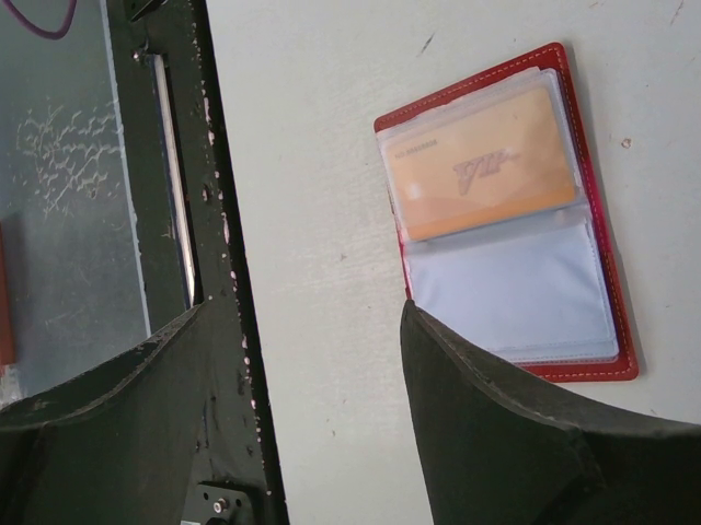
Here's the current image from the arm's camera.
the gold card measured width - 5.5 centimeters
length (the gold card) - 8.8 centimeters
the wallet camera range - 23.5 centimeters
